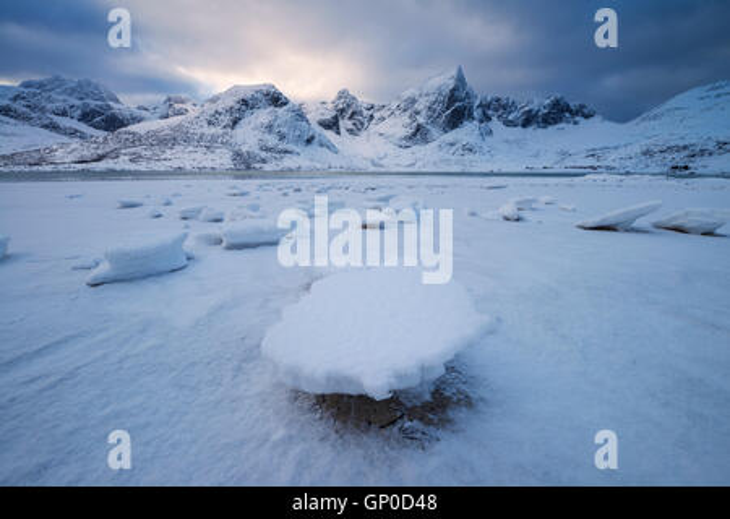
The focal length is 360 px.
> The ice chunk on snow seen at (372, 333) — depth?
1.61 m
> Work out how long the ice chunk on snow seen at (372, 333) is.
1.00 m
